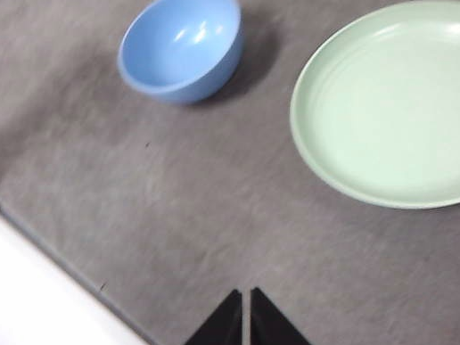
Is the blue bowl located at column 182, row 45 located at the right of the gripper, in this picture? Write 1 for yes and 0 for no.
0

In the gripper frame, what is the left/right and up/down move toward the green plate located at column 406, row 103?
right: 6 inches, then up: 1 inch

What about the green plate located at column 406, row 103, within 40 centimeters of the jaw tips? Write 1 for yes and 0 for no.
1

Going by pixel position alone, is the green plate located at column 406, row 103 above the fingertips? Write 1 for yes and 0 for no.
1

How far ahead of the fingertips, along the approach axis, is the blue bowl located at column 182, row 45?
16 inches

